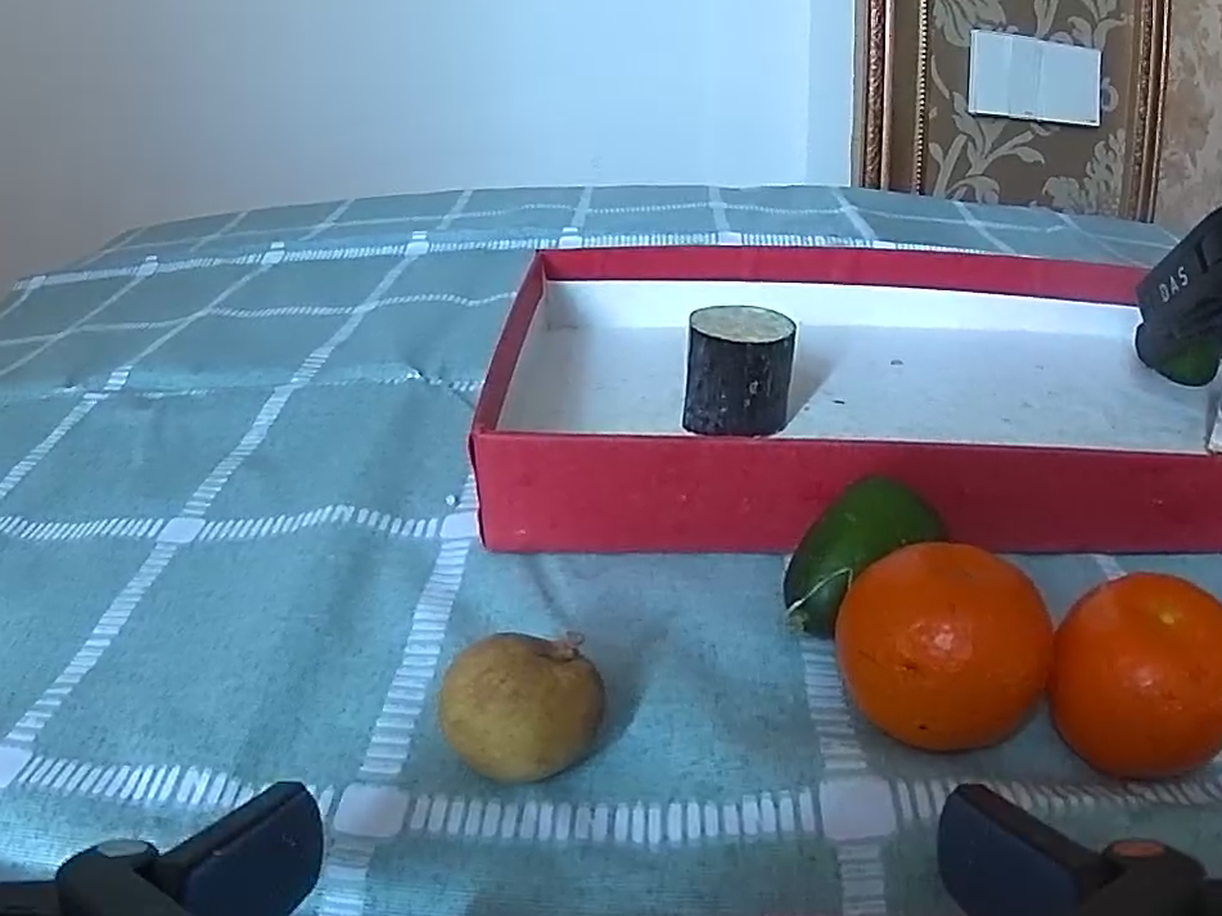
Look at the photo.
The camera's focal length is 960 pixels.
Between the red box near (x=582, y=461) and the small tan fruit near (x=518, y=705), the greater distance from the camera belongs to the red box.
